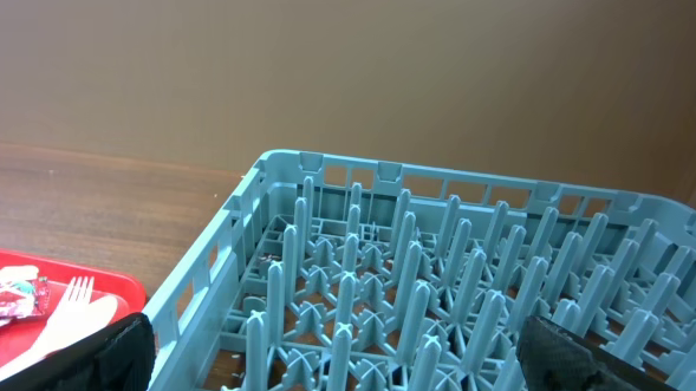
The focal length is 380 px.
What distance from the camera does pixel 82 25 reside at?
55.0cm

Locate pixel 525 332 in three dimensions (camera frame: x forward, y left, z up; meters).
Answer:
(0.095, -0.044, -0.034)

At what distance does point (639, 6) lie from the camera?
19.34 inches

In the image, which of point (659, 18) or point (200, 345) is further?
point (659, 18)

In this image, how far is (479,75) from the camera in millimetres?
541

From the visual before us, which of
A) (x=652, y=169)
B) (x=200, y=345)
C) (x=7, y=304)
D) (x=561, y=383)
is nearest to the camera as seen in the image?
(x=561, y=383)

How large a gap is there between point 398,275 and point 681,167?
49.3 centimetres

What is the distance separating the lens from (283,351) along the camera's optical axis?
294 millimetres

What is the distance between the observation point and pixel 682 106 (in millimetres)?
540

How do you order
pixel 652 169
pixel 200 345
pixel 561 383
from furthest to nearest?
pixel 652 169
pixel 200 345
pixel 561 383

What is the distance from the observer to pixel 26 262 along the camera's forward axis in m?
0.357

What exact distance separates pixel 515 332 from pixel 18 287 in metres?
0.428

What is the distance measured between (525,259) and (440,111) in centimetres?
24.0

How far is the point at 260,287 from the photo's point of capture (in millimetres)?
366

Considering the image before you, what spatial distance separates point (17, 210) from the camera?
1.500 ft

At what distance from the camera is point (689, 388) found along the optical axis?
0.955ft

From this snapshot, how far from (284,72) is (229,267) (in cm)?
33.8

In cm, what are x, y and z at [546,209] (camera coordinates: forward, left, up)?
(46.4, -23.7, -1.7)

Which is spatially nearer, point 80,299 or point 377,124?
point 80,299

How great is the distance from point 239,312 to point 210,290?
2.18 inches

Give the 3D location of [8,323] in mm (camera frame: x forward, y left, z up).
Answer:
(303, 277, -104)

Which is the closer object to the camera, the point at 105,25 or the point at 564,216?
the point at 564,216

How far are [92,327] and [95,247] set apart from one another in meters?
0.153
